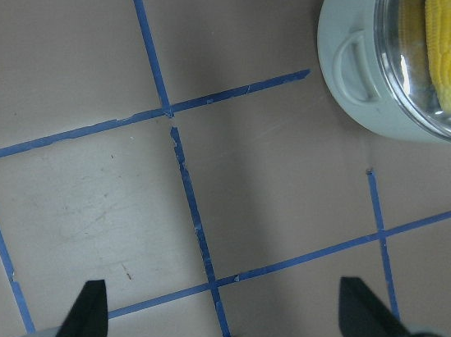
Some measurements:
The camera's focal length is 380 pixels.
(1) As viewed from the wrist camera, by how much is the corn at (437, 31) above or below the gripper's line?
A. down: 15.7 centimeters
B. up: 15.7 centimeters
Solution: B.
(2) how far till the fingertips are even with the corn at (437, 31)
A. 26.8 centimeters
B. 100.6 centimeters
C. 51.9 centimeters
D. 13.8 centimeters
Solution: A.
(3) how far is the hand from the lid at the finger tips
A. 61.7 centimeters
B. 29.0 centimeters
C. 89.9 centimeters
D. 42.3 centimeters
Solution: D.
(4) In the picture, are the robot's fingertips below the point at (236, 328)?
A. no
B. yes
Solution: A.
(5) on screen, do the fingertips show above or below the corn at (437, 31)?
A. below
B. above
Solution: A.
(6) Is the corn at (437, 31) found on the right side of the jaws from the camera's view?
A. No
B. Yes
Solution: B.
